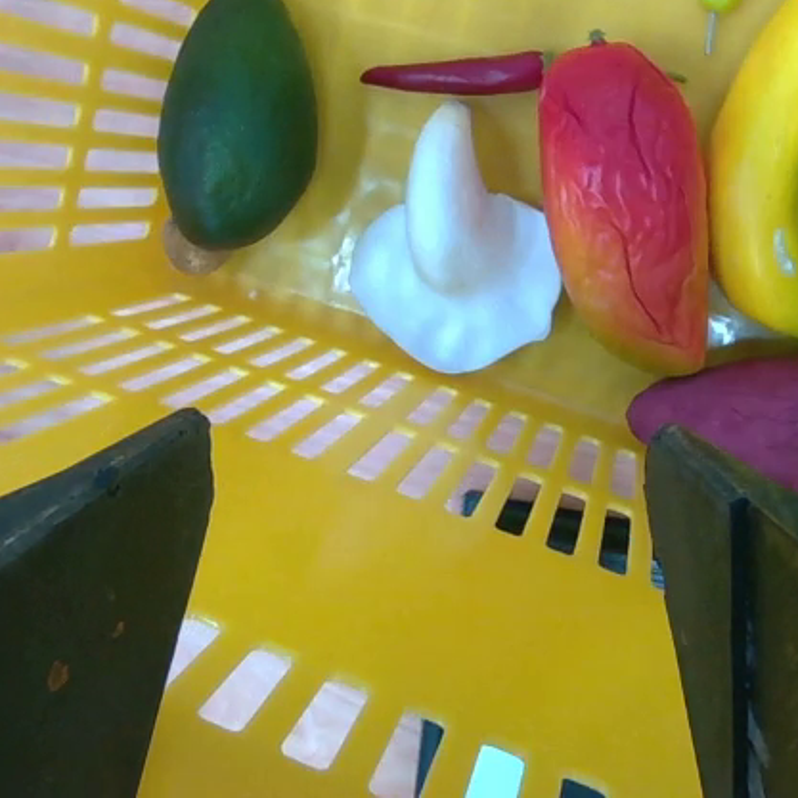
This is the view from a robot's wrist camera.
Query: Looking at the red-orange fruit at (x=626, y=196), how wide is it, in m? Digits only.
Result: 0.046
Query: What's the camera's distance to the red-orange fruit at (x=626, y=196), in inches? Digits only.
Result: 9.1
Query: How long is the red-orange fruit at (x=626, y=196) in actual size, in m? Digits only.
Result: 0.093
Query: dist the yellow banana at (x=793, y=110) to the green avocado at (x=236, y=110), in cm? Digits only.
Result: 17.0
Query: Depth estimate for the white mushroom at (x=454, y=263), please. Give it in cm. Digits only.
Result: 26.2
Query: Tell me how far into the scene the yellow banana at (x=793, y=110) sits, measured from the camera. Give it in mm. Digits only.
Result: 240
